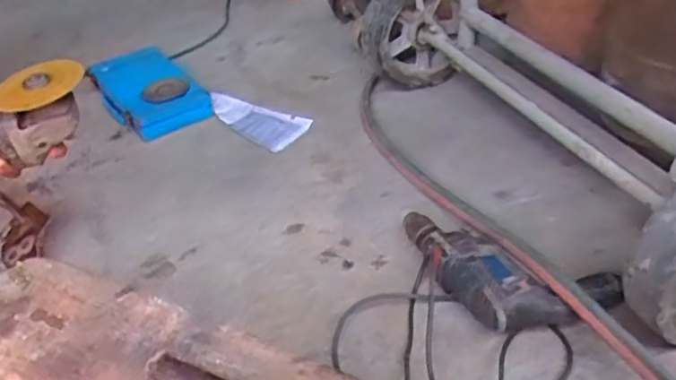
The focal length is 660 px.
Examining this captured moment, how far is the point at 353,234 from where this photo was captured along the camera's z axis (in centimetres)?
100.2

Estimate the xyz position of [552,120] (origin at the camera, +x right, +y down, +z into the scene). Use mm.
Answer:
(322, -104, 997)

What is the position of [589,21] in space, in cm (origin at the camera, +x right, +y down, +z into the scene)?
(42.2, -28.3, 111.3)

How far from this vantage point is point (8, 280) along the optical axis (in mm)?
766

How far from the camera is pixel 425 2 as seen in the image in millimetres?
1293

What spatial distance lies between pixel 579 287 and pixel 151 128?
847 mm

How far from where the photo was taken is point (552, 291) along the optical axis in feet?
2.628

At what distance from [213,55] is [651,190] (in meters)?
1.052

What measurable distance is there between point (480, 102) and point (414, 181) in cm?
29.5

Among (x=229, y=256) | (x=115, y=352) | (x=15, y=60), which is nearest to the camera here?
(x=115, y=352)

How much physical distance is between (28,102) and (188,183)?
1.459 ft

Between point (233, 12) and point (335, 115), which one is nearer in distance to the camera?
point (335, 115)

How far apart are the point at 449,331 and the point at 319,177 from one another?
1.301 ft

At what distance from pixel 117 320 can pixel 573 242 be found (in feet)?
2.119

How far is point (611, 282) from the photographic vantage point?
2.714 ft

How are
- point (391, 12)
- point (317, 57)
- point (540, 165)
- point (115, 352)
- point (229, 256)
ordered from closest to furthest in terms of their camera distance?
1. point (115, 352)
2. point (229, 256)
3. point (540, 165)
4. point (391, 12)
5. point (317, 57)

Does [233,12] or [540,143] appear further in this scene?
[233,12]

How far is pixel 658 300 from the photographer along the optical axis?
2.278 ft

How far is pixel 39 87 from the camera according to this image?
0.735 metres

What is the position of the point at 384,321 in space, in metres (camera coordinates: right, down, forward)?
(0.060, 0.169, 0.856)

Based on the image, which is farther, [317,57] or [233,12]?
[233,12]

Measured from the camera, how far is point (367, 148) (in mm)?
1184

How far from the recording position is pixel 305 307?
91.0 cm
